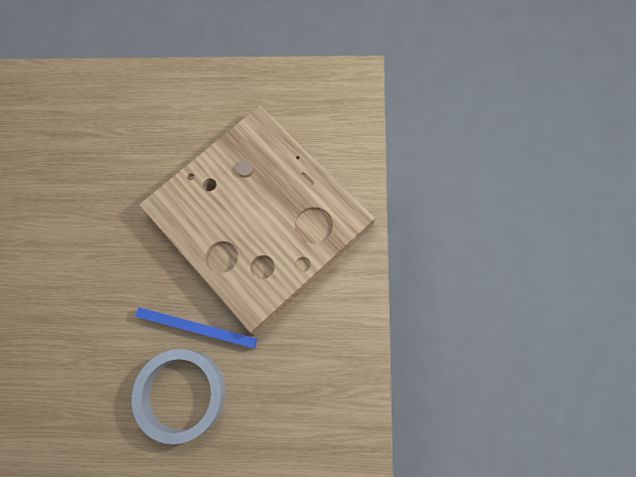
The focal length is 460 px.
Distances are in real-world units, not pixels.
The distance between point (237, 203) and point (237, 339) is 158 mm.
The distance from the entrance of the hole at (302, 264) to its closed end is 7 mm.
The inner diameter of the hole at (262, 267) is 28 mm.
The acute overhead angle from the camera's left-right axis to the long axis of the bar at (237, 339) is 14°.
